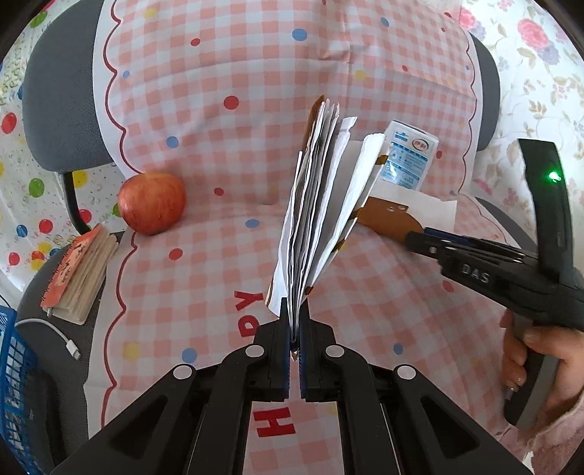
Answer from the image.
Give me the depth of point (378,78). From the lens, point (378,78) is about 21.7 cm away.
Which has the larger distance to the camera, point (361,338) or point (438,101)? Seen from the camera, of point (361,338) and point (438,101) the further one is point (438,101).
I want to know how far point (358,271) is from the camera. In camera coordinates, point (358,271) has a depth of 20.2 cm.
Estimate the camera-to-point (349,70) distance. Point (349,70) has a depth from the camera of 20.5 cm.
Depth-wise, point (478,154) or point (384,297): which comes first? When point (478,154) and point (384,297) are compared by distance to the camera, the closer is point (384,297).
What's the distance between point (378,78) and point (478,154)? As the crow flies, point (378,78) to point (478,154) is 54.1 cm.
